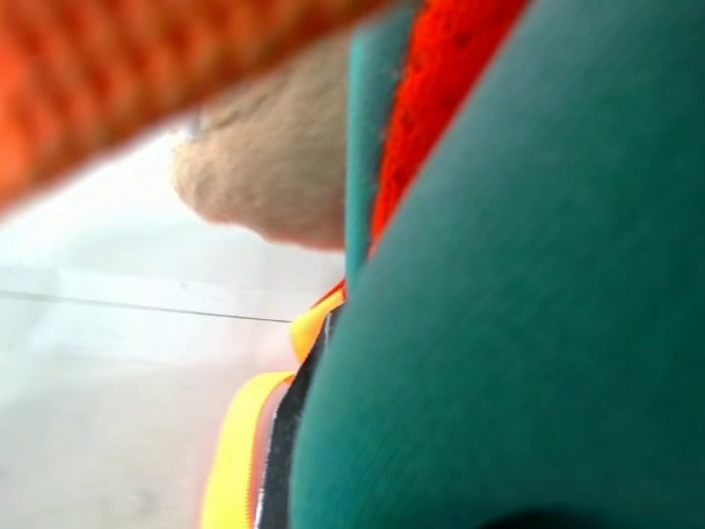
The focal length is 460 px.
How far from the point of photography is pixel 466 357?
0.055 meters

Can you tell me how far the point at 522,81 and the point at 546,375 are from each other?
3.4 cm

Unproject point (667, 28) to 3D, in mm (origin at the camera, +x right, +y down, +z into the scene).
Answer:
(31, -24, 46)

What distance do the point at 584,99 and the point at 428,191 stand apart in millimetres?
20

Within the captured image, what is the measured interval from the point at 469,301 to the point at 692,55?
33 millimetres

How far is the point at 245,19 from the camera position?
0.073 meters

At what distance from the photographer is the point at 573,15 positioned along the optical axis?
0.169 ft

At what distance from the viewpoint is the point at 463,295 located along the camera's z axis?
5.5cm

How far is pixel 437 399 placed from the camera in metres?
0.057

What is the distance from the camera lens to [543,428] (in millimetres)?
53

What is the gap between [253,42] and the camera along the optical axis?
2.98 inches

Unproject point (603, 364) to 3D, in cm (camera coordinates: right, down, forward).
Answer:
(2.7, 1.1, 4.9)

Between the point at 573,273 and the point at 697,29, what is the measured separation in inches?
1.03

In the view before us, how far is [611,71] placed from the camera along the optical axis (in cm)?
4.8

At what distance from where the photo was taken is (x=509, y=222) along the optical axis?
0.171 feet

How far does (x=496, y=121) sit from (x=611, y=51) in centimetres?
1.3

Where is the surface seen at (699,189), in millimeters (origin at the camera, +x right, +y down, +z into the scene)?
(34, -7, 45)
